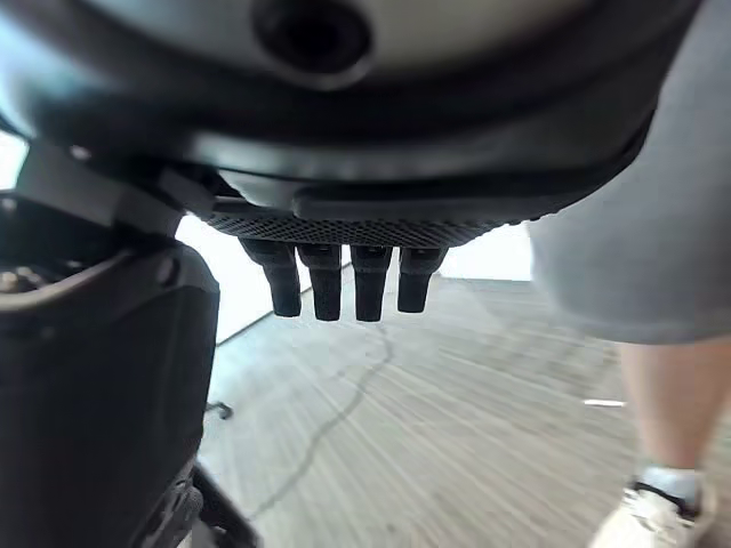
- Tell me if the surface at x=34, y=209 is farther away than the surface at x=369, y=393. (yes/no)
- no
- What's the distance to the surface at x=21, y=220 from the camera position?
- 0.049 m or so.
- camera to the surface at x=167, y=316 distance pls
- Roughly 0.064 m from the viewpoint.
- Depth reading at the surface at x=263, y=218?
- Depth: 0.079 m.
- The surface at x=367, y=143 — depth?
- The surface at x=367, y=143 sits about 0.054 m away.
